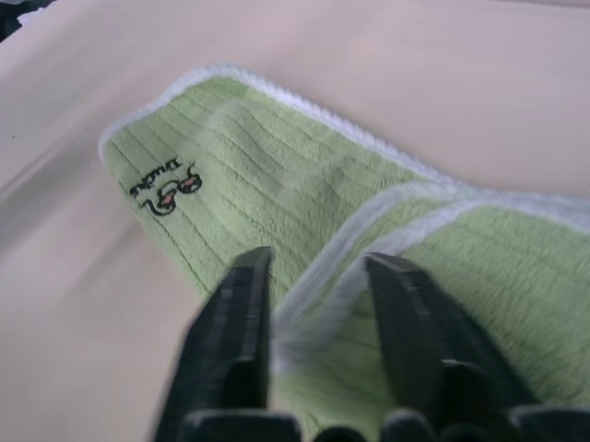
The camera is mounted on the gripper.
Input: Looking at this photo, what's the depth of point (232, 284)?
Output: About 7.6 cm
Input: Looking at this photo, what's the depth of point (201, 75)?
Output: About 24.1 cm
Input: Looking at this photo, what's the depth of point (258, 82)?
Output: About 22.4 cm
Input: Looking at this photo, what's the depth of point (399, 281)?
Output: About 8.1 cm
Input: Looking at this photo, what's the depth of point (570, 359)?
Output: About 8.9 cm
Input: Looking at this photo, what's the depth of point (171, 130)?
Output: About 22.2 cm
